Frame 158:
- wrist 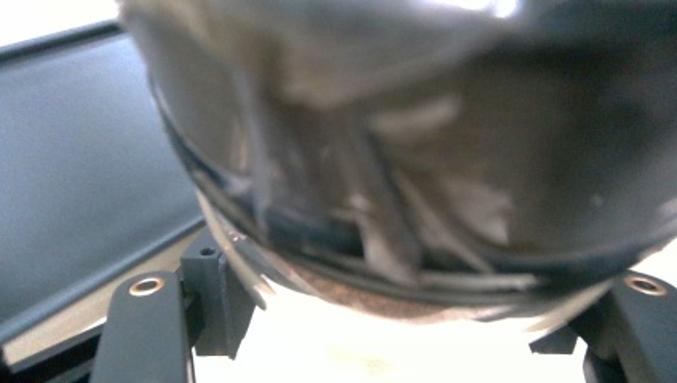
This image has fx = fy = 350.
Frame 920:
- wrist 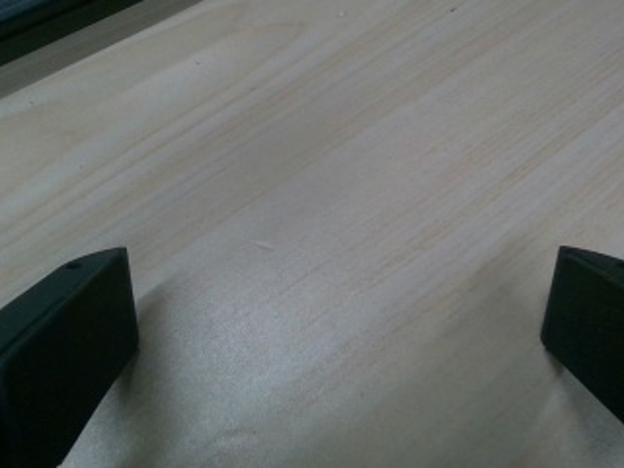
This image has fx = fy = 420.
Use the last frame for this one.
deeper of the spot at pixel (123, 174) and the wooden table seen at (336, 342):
The spot at pixel (123, 174)
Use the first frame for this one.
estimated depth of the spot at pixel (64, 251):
166 mm
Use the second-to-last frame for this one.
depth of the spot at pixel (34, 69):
238 mm
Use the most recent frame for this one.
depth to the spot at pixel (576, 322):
87 mm
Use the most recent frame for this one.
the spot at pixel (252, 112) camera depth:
161 mm
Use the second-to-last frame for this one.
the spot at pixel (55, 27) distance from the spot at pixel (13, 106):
89 mm
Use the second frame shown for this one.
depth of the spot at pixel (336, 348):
124 mm
